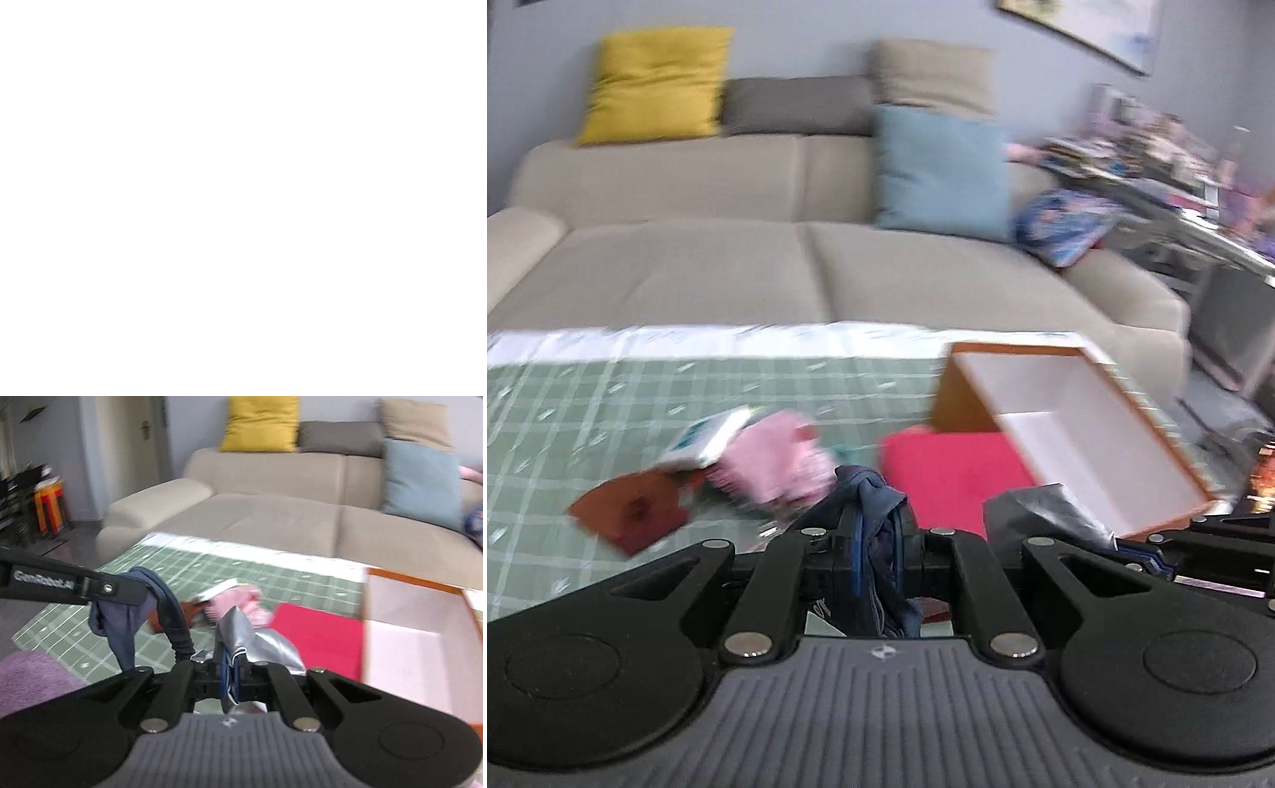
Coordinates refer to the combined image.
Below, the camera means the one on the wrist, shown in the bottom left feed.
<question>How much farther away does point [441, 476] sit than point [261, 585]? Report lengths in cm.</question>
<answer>about 27.6 centimetres</answer>
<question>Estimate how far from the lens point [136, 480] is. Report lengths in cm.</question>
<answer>about 268.3 centimetres</answer>
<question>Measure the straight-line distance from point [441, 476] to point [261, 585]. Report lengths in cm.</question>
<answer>about 108.4 centimetres</answer>
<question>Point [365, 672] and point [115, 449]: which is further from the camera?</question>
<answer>point [115, 449]</answer>
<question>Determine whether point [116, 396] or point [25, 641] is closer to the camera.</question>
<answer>point [25, 641]</answer>
